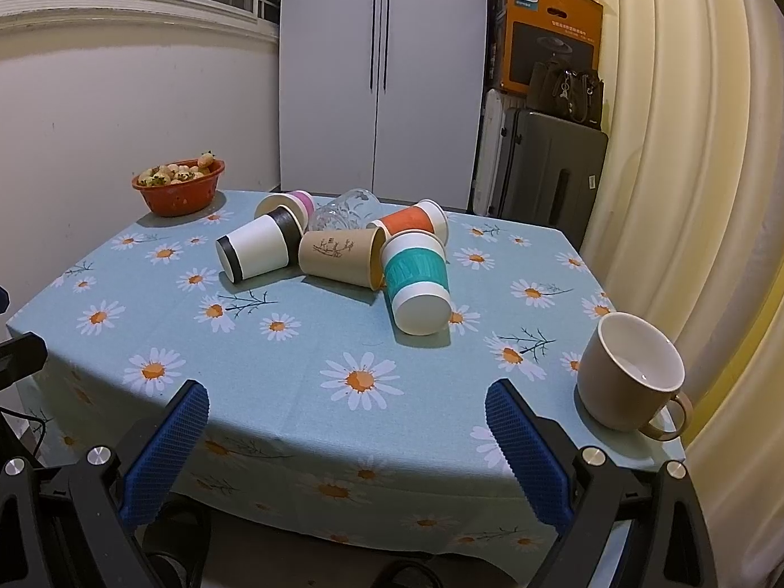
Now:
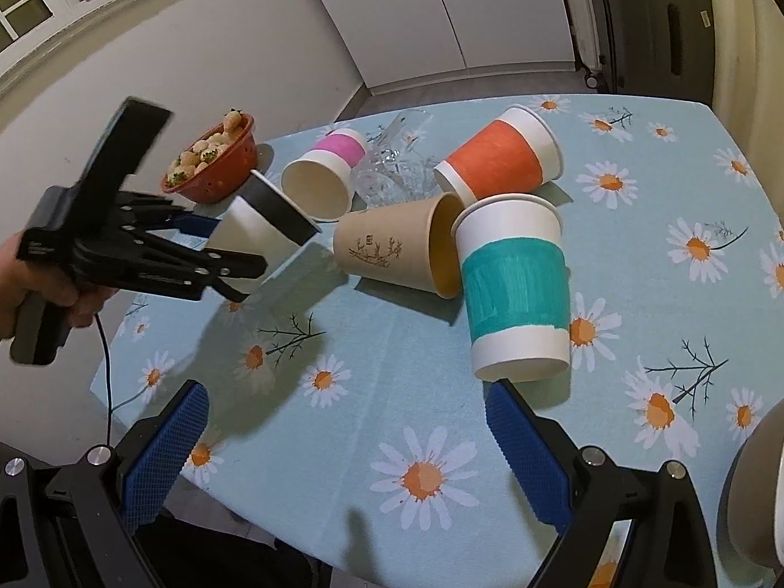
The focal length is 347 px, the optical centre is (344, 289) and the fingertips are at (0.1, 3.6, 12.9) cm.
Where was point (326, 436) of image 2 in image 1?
[282, 357]
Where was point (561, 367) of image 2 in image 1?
[445, 325]
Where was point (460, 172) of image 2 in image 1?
[387, 226]
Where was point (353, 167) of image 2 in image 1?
[311, 213]
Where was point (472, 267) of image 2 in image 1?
[396, 260]
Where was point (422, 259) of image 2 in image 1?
[365, 255]
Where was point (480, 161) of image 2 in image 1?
[400, 222]
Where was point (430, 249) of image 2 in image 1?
[370, 252]
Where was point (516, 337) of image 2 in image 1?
[423, 286]
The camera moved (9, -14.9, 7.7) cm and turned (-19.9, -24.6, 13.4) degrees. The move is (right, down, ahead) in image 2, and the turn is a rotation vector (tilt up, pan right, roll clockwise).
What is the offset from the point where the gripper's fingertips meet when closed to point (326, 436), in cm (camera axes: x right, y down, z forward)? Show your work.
In image 1: (282, 357)
Lens distortion: small
Corrected for the turn = (282, 357) rotated by (19.9, 24.6, -13.4) degrees = (437, 229)
Shift in y = 229 - 436 = -207 px
Pixels from centre = 229 - 289 = -60 px
Depth = (focal length * move down - pixels from centre * move ahead) / shift = (347 * (-14.9) - (-60) * 7.7) / (-207) = (-5170.3 - (-462)) / (-207) = -4708.3 / (-207) = 22.7 cm
Right of the camera: about -1.3 cm
Down from the camera: about 10.3 cm
Offset = (right, down, depth) - fingertips = (-1.3, 10.3, 22.7) - (0.1, 3.6, 12.9) = (-1.4, 6.7, 9.8) cm
Between the fingers? no
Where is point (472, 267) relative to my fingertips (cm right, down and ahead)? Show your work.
In image 1: (396, 260)
Lens distortion: small
Corrected for the turn = (396, 260) rotated by (19.9, 24.6, -13.4) degrees = (559, 73)
Shift in y = 73 - 267 = -194 px
Pixels from centre = 73 - 289 = -216 px
Depth = (focal length * move down - pixels from centre * move ahead) / shift = (347 * (-14.9) - (-216) * 7.7) / (-194) = (-5170.3 - (-1663.2)) / (-194) = -3507.1 / (-194) = 18.1 cm
Right of the camera: about 7.1 cm
Down from the camera: about -1.2 cm
Offset = (right, down, depth) - fingertips = (7.1, -1.2, 18.1) - (0.1, 3.6, 12.9) = (7.0, -4.8, 5.2) cm
Between the fingers? no
